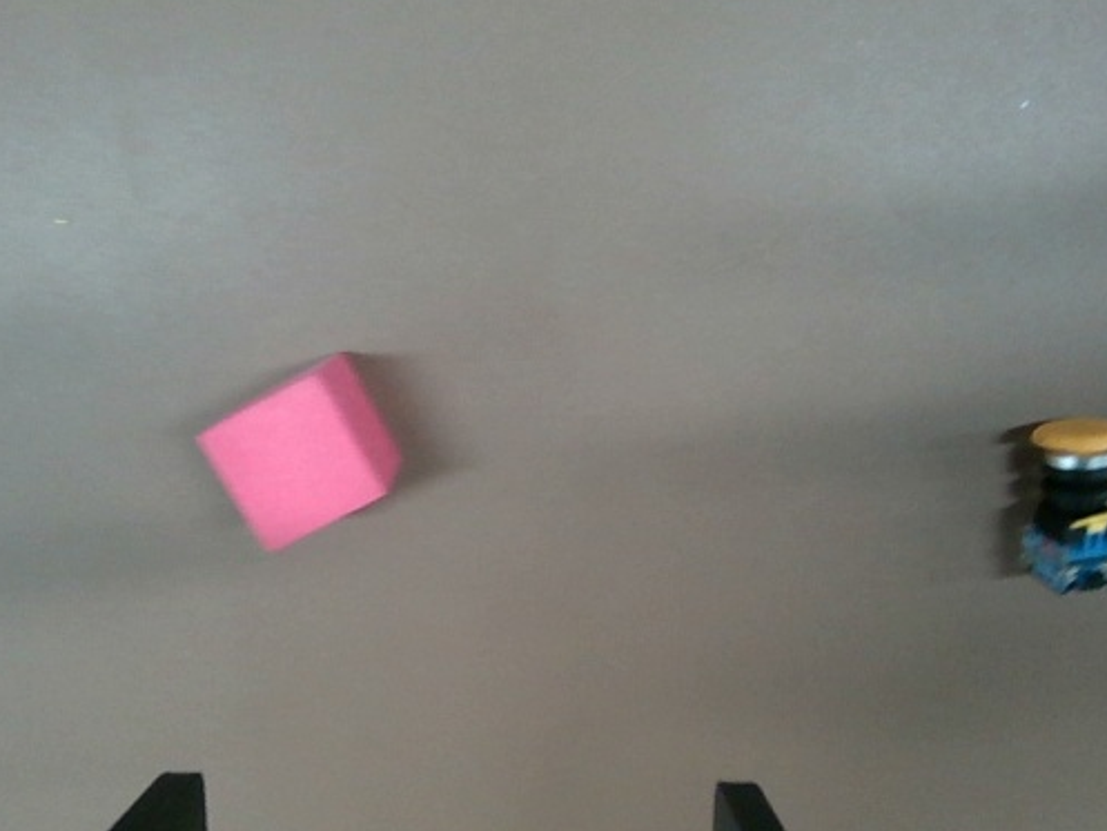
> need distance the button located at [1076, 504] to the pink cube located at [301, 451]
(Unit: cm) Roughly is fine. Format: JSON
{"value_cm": 35}
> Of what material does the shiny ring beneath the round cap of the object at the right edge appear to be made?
The ring appears to be made of metal.
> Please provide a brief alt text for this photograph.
Pink cube and push-button-like object on grey surface
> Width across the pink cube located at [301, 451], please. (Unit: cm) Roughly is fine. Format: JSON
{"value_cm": 8}
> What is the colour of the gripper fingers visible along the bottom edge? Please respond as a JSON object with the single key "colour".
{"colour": "black"}
